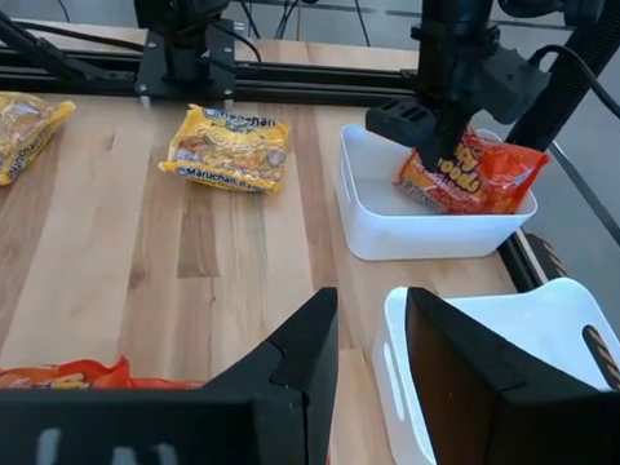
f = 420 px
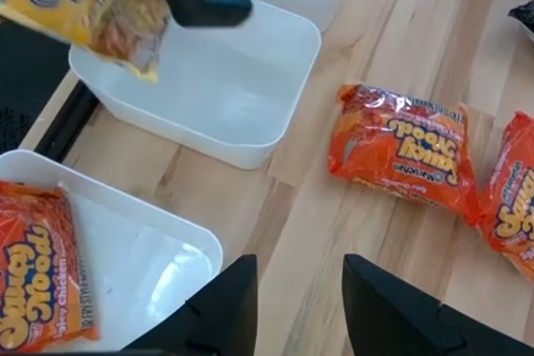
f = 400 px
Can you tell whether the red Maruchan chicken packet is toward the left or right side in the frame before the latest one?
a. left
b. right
b
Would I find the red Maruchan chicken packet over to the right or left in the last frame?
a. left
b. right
a
